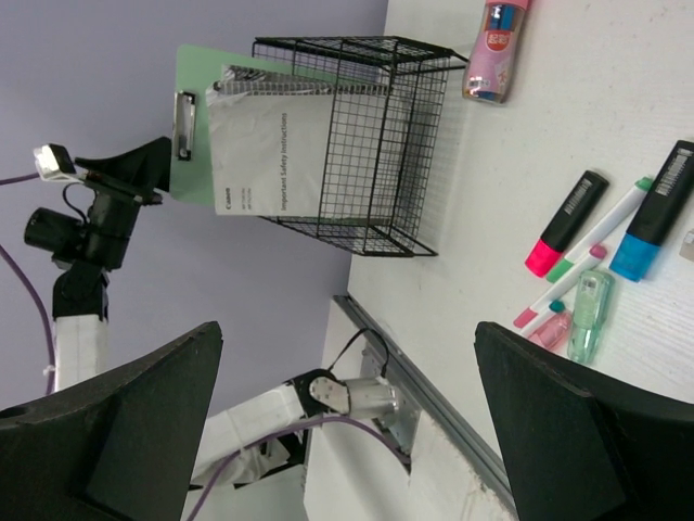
**Question:** For 'the gripper does not have the green cap at (562, 266) on its ___ side' to be accurate in the camera view, which word goes in the blank, left or right?
**Answer:** left

**Question:** Suppose the bottle at (490, 67) was the goal and the gripper had been traveling to the left as the camera sees it. Has it stopped short or overshot?
**Answer:** overshot

**Question:** In a NumPy image array indexed as img[row, col] with row 0 at the top, is the row index of the green cap at (562, 266) larger than that of the bottle at (490, 67)?
**Answer:** yes

**Question:** If a gradient fades the image to black at its top edge, which of the bottle at (490, 67) or the green cap at (562, 266) would be dimmed more?
**Answer:** the bottle

**Question:** The green cap at (562, 266) lands on which side, left or right, if the image is flipped top-to-bottom?
**Answer:** right

